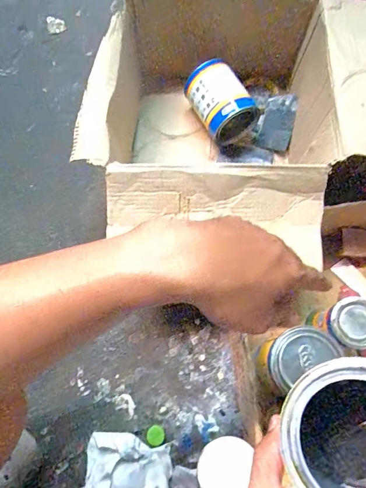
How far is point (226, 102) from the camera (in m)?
0.683
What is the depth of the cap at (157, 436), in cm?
61.0
